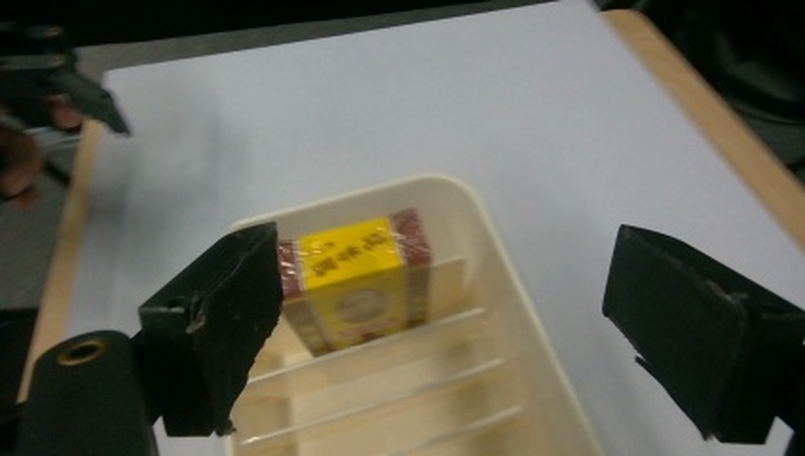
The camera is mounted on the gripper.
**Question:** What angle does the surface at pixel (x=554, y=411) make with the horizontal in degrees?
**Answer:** 77

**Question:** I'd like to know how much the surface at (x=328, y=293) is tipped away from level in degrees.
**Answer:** 85

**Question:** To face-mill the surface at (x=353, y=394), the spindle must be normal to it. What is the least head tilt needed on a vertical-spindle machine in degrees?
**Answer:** 10

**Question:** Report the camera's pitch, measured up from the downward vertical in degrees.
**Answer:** 31

